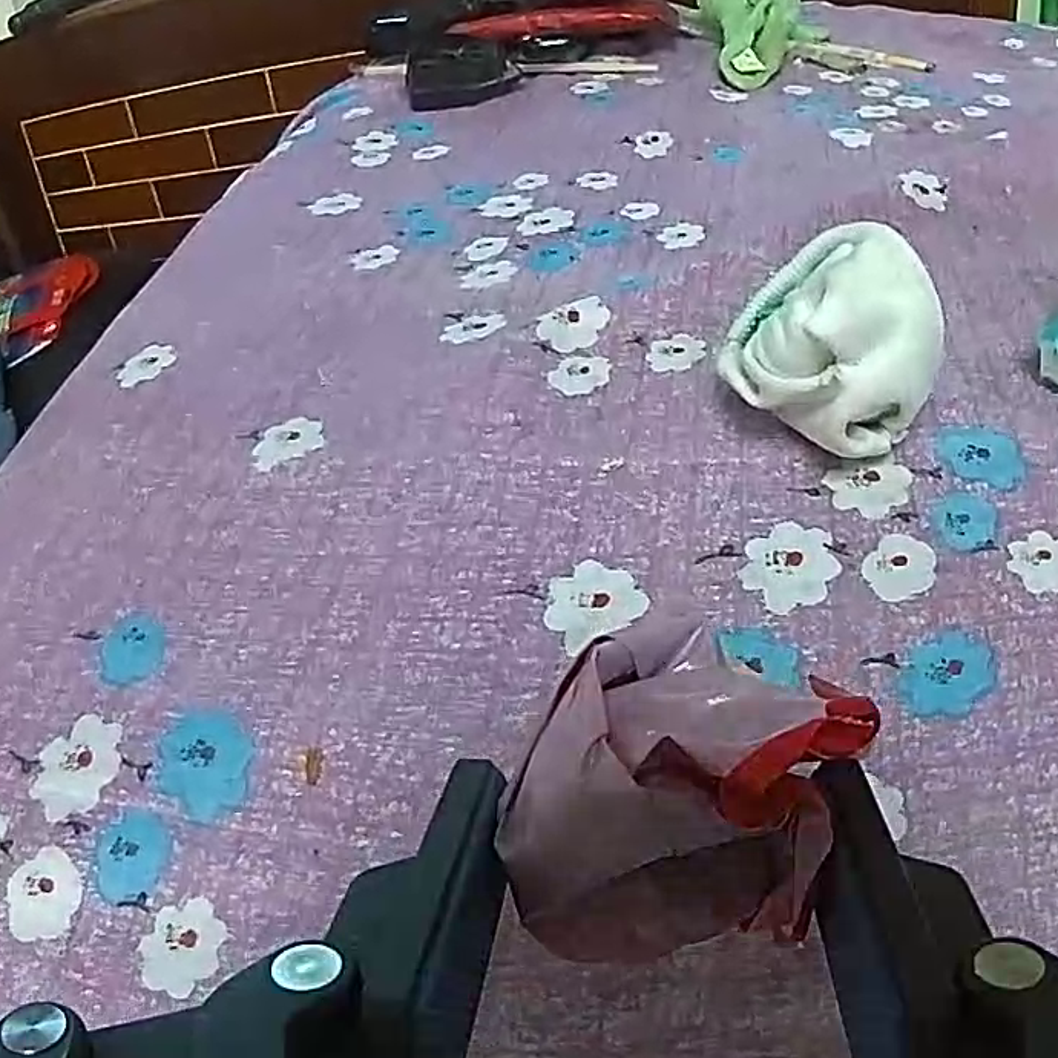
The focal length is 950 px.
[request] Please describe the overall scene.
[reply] A black gripper is positioned over a bed covered with a purple sheet patterned with white and blue flowers, with a crumpled, translucent bag between its jaws. A bundled white cloth item lies farther along the bed, and assorted dark, red and green items rest at the far end. A brown panel with a brick-like line pattern is visible on the left.
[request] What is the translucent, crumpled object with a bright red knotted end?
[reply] A plastic bag
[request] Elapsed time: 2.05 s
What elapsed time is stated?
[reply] 2.05 s
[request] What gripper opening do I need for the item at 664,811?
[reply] The span of the item at 664,811 from edge to edge is 0.035 meters.
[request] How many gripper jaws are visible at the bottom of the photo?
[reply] Two
